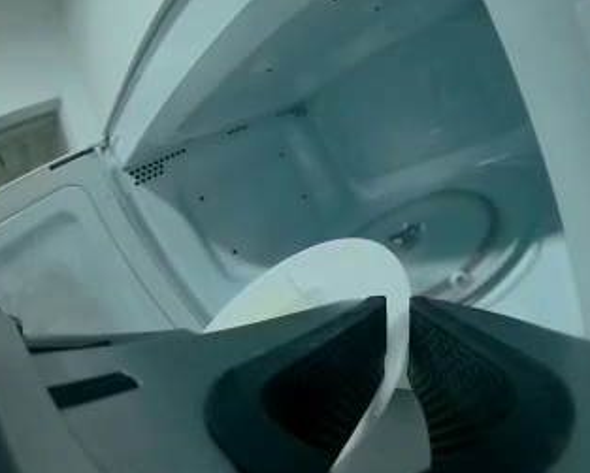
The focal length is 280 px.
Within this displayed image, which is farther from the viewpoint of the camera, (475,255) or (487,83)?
(487,83)

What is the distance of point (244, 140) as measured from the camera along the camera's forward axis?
336mm

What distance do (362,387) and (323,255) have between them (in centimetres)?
8.1

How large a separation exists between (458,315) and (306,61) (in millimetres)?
272

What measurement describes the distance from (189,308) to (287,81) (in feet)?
0.81

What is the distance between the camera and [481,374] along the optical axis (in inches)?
2.61

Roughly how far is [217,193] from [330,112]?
0.19 metres

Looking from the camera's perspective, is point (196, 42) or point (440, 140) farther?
point (440, 140)

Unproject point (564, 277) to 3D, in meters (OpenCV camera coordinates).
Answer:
(0.132, 0.032, 0.107)

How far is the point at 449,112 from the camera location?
27.7 cm

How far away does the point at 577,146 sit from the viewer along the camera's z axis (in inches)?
1.73

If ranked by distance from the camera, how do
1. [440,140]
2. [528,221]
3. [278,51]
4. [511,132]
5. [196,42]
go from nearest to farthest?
[196,42] → [528,221] → [278,51] → [511,132] → [440,140]

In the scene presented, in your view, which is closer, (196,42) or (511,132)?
(196,42)

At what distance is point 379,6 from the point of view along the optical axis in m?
0.18

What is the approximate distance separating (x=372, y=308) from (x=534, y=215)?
5.97 inches

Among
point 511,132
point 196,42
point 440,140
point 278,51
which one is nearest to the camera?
point 196,42

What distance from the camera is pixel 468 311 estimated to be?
0.09 metres

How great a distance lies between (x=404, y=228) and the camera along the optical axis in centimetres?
27.0

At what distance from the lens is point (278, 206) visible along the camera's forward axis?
0.38 m

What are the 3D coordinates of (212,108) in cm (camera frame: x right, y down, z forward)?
(-7.8, -10.6, 24.2)

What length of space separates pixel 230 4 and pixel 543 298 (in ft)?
0.63

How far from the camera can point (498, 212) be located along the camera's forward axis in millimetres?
193

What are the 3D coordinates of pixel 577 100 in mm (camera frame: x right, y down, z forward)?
(63, -28, 38)
